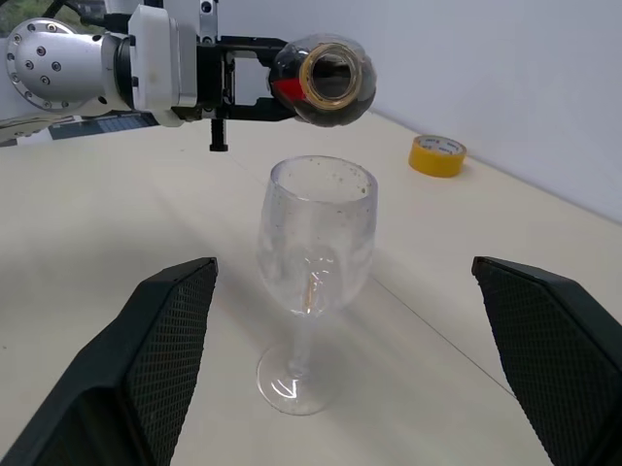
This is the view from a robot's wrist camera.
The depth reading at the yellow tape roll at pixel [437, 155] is 59 cm.
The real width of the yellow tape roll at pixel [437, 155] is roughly 8 cm.
